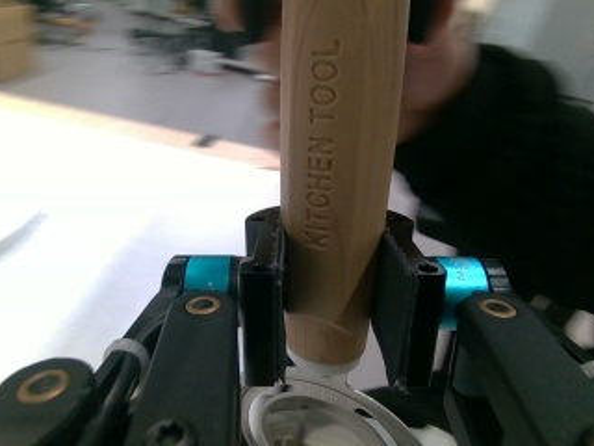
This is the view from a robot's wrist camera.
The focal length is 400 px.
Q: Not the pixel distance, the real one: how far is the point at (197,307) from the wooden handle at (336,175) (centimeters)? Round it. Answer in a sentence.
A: The distance from the point at (197,307) to the wooden handle at (336,175) is 4 cm.
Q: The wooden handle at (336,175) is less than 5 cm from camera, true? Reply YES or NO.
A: NO
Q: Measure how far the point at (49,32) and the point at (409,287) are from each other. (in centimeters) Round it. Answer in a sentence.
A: In the real scene, the point at (49,32) and the point at (409,287) are separated by 404 cm, point to point.
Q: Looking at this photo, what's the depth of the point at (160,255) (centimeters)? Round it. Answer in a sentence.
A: The camera's distance to the point at (160,255) comes out to 34 cm.
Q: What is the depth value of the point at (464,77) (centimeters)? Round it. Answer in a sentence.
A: The range from the camera to the point at (464,77) is 19 cm.
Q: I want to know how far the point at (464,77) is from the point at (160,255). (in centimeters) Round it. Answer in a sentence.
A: As the crow flies, the point at (464,77) to the point at (160,255) is 26 cm.
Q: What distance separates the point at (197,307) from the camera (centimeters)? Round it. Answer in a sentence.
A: The estimated depth of the point at (197,307) from the camera is 7 cm.
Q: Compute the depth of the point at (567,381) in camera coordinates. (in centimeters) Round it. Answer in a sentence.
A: The depth at the point at (567,381) is 5 cm.
